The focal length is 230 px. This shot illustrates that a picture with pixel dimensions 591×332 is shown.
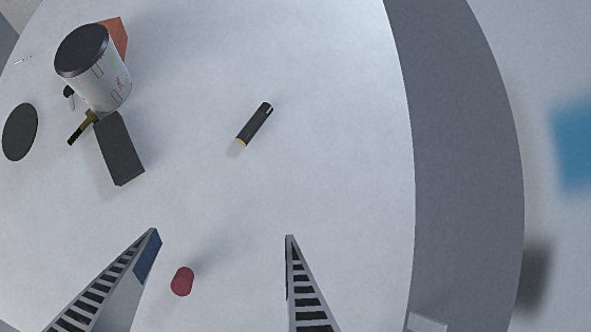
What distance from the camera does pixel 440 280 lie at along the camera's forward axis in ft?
4.67

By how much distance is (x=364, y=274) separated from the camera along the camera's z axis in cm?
33.4

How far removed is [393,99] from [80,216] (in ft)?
1.82

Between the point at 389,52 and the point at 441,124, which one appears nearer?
the point at 389,52

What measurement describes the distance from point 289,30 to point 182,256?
1.295ft

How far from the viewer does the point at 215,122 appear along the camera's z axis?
294mm

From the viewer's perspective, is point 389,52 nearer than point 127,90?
No

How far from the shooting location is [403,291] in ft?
1.17

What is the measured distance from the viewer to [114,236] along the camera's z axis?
223 mm

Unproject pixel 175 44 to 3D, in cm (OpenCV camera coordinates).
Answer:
(-18.1, -18.6, 28.9)

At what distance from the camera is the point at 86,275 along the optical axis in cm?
19.5

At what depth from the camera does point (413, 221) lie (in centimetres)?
38.6

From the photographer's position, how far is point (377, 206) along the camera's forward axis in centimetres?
36.1

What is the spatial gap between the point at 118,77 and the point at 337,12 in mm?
429

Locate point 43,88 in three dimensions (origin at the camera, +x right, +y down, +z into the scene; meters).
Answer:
(-0.401, -0.125, 0.197)

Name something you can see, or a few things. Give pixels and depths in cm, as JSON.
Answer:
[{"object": "battery", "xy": [254, 123], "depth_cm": 29.4}, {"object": "coaster", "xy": [24, 132], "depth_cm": 17.5}, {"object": "can", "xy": [93, 67], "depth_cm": 15.6}, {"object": "key", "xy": [69, 94], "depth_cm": 21.5}, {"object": "block", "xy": [117, 149], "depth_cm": 22.5}, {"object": "bolt", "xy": [83, 125], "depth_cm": 21.3}]

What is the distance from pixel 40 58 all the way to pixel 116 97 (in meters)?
0.24
